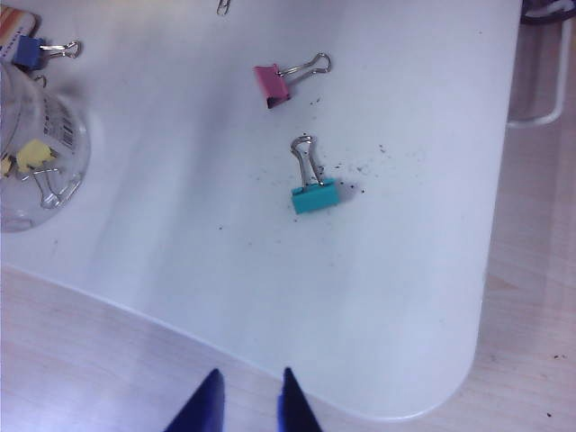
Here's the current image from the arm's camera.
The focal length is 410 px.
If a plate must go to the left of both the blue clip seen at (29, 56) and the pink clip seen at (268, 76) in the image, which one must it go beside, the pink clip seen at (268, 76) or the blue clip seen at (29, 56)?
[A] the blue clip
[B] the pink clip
A

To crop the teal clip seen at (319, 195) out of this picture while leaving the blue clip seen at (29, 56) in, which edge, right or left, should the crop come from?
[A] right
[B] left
A

